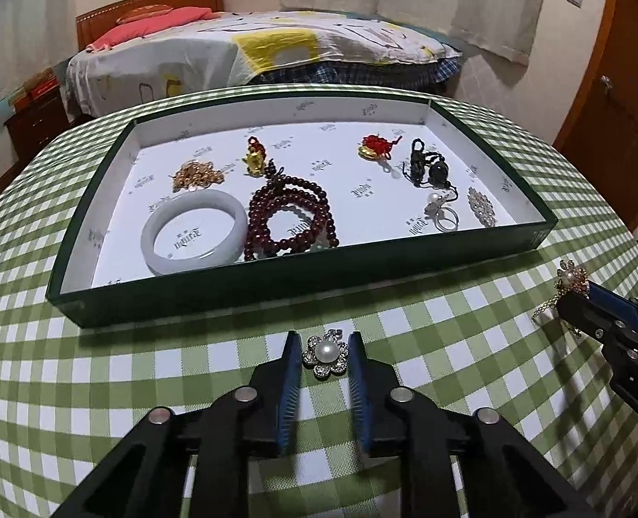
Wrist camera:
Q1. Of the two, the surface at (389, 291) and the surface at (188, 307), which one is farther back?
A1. The surface at (389, 291)

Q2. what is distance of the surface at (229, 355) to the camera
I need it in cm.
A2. ~12.2 cm

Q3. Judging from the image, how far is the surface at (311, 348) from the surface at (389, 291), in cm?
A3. ~5.4 cm

